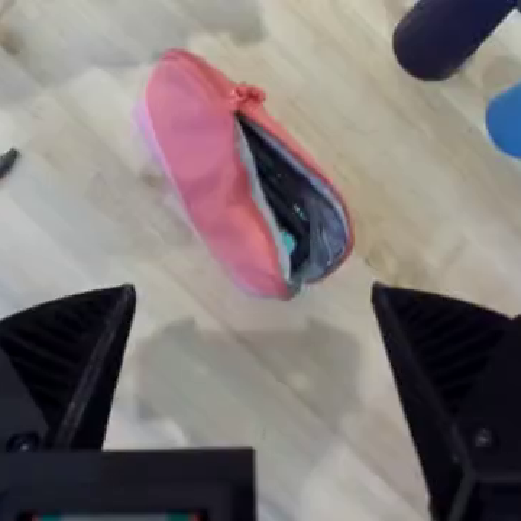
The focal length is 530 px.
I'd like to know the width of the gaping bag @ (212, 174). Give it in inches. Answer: 4.3 inches
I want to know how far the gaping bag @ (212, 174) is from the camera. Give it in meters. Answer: About 0.424 meters from the camera.
